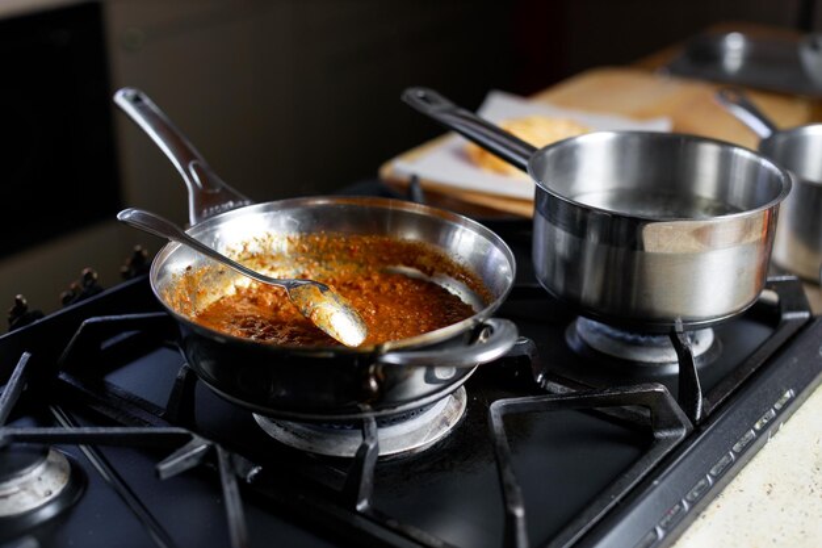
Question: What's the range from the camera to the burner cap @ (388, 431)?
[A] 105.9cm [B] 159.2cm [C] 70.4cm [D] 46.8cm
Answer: A

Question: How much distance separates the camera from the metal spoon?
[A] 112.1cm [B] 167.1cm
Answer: A

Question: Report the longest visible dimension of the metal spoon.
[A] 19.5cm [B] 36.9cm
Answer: A

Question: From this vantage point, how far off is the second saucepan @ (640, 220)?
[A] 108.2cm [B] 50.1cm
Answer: A

